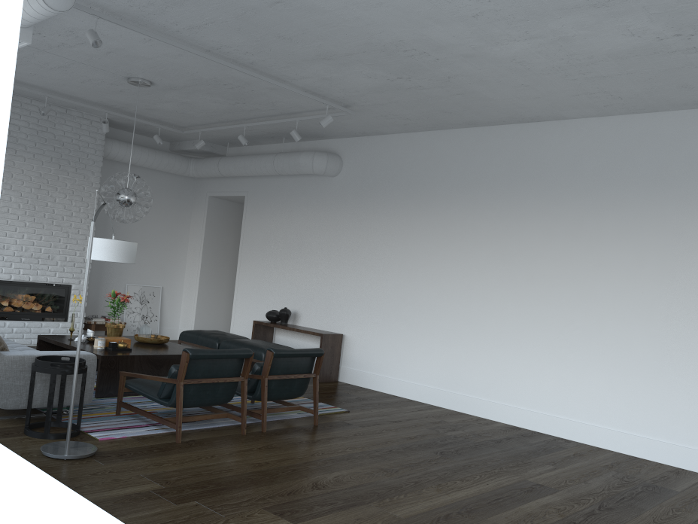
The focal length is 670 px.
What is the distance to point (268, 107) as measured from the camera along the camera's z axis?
25.4ft

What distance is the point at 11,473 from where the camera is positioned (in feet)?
7.13

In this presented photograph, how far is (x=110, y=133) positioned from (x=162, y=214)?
1.51 metres

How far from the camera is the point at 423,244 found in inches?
315

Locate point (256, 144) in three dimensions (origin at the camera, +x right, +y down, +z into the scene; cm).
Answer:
(-141, -179, 1015)

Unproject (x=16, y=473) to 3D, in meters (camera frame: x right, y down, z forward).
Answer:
(-1.10, 0.70, 2.18)

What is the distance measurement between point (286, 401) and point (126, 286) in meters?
5.06

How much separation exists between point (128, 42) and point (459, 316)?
445 centimetres

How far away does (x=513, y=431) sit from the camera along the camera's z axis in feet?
22.0

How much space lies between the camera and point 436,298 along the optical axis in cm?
782

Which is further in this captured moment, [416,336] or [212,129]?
[212,129]

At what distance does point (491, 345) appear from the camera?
7.29 metres

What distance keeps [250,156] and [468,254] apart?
3.78 metres

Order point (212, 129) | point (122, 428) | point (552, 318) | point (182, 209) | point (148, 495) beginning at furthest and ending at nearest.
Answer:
1. point (182, 209)
2. point (212, 129)
3. point (552, 318)
4. point (122, 428)
5. point (148, 495)

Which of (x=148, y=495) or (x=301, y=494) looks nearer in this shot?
(x=148, y=495)

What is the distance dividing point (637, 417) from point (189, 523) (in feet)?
14.7

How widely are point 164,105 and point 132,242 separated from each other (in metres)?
2.80

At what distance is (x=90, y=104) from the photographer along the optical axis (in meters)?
8.58

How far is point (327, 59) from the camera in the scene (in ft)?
19.1

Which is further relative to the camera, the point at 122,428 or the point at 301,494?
the point at 122,428

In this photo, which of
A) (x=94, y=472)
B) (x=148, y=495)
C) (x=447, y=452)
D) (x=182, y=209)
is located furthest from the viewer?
(x=182, y=209)

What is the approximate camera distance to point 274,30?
17.2 feet

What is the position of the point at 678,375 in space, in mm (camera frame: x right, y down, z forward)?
(2950, 1016, 6043)
